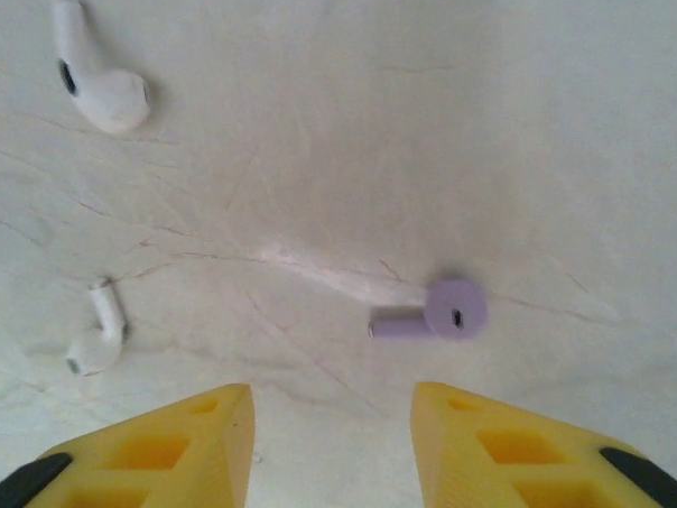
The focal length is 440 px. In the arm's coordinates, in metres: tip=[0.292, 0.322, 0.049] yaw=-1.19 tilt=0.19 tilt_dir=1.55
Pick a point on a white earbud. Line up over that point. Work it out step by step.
White earbud: at (111, 98)
Going straight down, the gripper lands at: (353, 312)
Offset right in the image: about -0.056 m
Offset up in the image: about 0.061 m
Image right, in the arm's axes = (cos(yaw), sin(yaw)) = (cos(-1.19), sin(-1.19)) = (0.372, -0.928)
Image up, in the arm's axes = (-sin(yaw), cos(yaw)) = (0.928, 0.372)
Move = offset right * image right + offset up * image up = -0.056 * (0.372, -0.928) + 0.061 * (0.928, 0.372) = (0.036, 0.075) m
Target = tip + move = (0.292, 0.322) + (0.036, 0.075) = (0.328, 0.397) m
Distance to move = sqrt(0.036^2 + 0.075^2) = 0.083 m
Already lined up (within 0.02 m)? 0.083 >= 0.02, so no
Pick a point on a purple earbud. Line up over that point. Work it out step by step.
Purple earbud: at (455, 311)
Going straight down, the gripper lands at: (353, 312)
Offset right in the image: about 0.028 m
Offset up in the image: about 0.005 m
Image right, in the arm's axes = (cos(yaw), sin(yaw)) = (cos(-1.19), sin(-1.19)) = (0.372, -0.928)
Image up, in the arm's axes = (-sin(yaw), cos(yaw)) = (0.928, 0.372)
Move = offset right * image right + offset up * image up = 0.028 * (0.372, -0.928) + 0.005 * (0.928, 0.372) = (0.015, -0.024) m
Target = tip + move = (0.292, 0.322) + (0.015, -0.024) = (0.307, 0.298) m
Distance to move = sqrt(0.015^2 + (-0.024)^2) = 0.028 m
Already lined up (within 0.02 m)? 0.028 >= 0.02, so no
